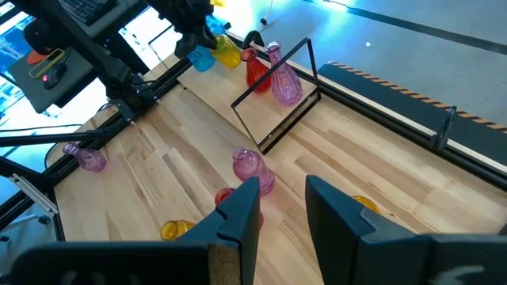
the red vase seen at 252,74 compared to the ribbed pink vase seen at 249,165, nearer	The ribbed pink vase.
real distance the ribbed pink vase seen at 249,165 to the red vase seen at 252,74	24.7 centimeters.
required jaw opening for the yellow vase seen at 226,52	7.8 centimeters.
